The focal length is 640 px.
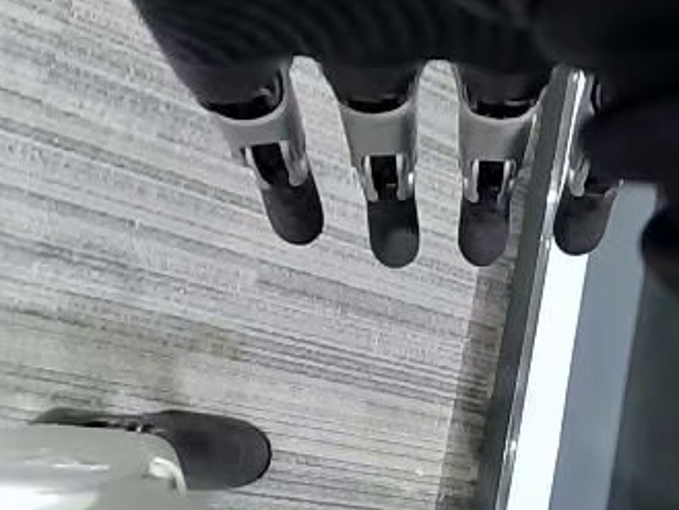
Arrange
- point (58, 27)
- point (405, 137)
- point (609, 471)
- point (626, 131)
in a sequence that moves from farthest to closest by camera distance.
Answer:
point (58, 27) > point (609, 471) > point (405, 137) > point (626, 131)

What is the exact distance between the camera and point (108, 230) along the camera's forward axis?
53.5cm

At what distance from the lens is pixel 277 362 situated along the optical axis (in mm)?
547

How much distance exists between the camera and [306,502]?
0.537 metres

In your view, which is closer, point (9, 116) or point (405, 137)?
point (405, 137)

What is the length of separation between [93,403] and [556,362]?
358 millimetres

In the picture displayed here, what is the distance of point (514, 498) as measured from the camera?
46.2 centimetres

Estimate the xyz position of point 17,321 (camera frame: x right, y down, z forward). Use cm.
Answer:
(-23.3, 5.2, 51.5)

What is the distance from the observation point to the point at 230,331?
1.779 ft

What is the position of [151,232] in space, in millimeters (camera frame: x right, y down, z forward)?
(-144, -15, 540)

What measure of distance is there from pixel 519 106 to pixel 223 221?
0.443 meters

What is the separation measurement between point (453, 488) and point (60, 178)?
1.344ft

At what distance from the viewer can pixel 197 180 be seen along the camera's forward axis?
55.2cm

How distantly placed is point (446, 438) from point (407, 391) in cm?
5.9

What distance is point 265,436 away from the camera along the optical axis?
53.5cm

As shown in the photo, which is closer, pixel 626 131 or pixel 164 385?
pixel 626 131

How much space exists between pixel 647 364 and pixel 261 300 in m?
0.324

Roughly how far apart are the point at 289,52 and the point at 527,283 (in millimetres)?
461

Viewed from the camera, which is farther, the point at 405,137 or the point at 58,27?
the point at 58,27

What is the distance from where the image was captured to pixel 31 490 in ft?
0.789

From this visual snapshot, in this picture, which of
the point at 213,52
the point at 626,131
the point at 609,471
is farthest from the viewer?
the point at 609,471

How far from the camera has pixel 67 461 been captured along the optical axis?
26.2 cm

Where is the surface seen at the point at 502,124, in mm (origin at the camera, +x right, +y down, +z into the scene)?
(34, -27, 134)
